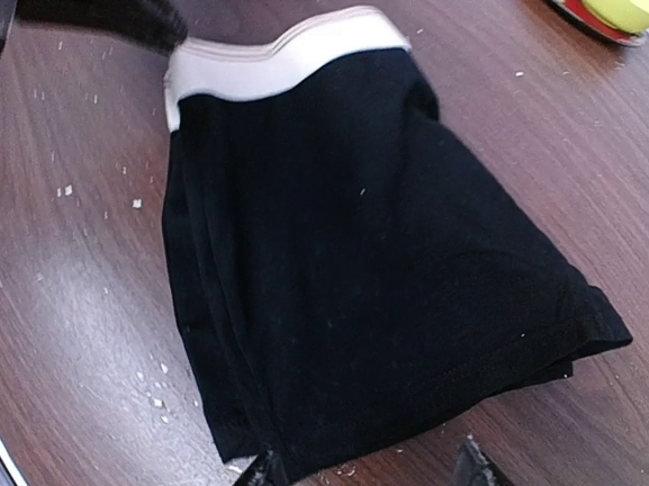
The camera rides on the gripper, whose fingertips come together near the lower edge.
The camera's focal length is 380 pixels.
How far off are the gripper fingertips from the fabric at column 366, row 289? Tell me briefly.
About 92 millimetres straight-line.

